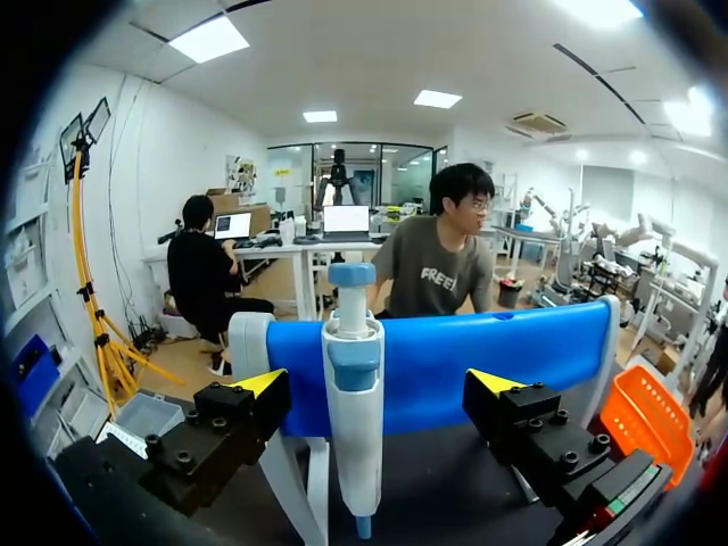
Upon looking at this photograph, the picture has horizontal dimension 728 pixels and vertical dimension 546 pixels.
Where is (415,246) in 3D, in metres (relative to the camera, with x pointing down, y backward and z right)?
(-0.145, -0.893, 0.152)

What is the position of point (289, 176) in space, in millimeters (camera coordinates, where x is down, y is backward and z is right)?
(-2547, -5044, -2026)

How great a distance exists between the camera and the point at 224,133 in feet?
8.98

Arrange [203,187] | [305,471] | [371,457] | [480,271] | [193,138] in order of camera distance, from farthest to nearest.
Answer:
[203,187] > [193,138] > [480,271] > [305,471] > [371,457]

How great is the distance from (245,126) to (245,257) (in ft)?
12.33

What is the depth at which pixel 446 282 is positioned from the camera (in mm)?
897

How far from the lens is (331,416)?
0.299ft

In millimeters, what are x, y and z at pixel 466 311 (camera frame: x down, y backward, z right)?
(278, -2415, 965)

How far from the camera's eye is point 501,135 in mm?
3672

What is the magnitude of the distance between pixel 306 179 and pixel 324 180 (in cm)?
285.8

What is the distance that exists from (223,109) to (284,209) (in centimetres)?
300.9

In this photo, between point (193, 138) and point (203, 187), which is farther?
point (203, 187)

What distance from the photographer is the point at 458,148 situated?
12.585 ft

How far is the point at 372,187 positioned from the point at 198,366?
203.70 inches

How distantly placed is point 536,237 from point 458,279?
2.49m

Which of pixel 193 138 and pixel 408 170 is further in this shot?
pixel 408 170

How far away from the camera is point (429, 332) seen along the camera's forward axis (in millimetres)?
123

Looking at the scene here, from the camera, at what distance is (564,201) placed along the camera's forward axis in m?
4.18

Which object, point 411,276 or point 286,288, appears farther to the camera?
point 286,288

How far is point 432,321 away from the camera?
13.0 centimetres

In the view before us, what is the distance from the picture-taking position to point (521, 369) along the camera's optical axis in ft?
0.42

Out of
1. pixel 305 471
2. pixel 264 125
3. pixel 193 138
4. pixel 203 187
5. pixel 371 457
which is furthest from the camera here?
pixel 264 125

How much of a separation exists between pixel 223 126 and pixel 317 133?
2537 mm
